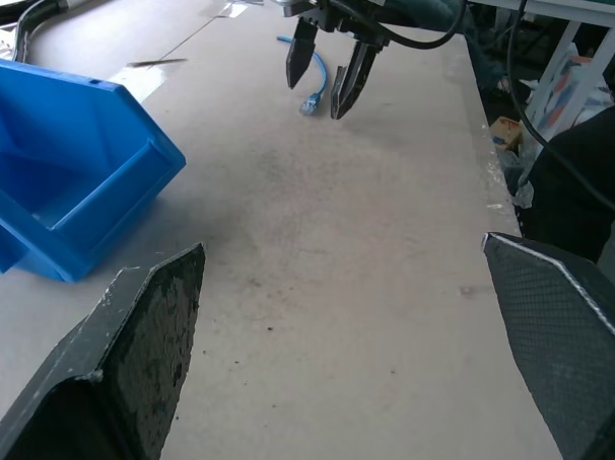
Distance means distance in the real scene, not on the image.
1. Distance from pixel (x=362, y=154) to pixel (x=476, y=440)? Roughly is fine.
about 24 cm
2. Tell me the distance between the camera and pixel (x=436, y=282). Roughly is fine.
about 26 cm
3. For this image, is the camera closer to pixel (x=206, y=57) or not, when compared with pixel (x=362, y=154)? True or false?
false
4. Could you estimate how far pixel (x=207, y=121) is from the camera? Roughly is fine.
about 39 cm
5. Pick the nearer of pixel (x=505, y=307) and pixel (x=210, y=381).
pixel (x=505, y=307)
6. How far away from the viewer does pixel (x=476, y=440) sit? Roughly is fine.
about 19 cm
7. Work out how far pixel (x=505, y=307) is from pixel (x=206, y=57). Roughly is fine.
about 50 cm
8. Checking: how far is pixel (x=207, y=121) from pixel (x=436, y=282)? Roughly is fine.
about 26 cm
